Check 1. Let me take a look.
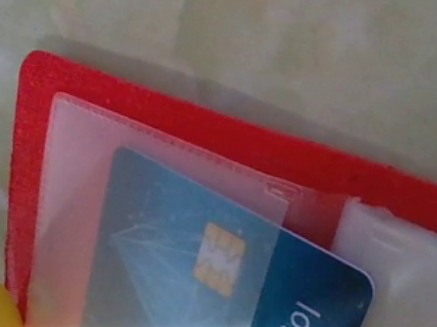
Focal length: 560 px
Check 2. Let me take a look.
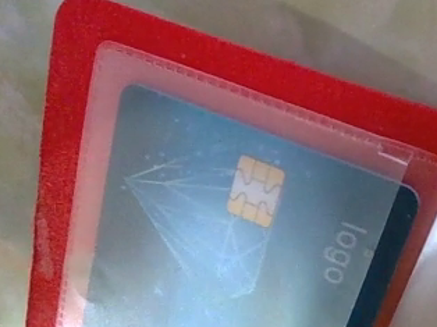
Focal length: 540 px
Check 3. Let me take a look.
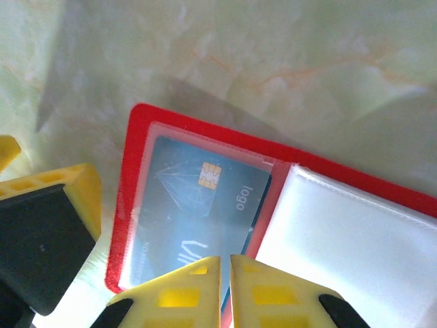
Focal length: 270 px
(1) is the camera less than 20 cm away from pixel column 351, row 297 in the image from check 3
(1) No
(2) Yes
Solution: 2
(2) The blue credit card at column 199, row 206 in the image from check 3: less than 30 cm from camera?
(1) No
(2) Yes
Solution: 2
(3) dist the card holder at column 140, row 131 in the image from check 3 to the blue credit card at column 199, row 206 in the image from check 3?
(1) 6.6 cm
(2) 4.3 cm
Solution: 2
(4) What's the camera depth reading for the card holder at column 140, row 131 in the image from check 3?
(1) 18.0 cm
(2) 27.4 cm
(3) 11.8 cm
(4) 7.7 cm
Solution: 3
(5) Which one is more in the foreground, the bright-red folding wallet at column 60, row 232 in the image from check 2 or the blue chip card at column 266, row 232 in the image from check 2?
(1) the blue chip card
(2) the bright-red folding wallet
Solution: 1
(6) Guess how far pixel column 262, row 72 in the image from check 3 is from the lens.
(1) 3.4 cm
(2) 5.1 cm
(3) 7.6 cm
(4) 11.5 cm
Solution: 4
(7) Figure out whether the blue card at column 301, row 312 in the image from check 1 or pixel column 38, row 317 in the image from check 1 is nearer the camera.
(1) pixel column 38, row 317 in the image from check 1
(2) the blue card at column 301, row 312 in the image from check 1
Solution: 2
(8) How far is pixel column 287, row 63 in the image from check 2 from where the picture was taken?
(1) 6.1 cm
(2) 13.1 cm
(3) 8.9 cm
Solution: 3
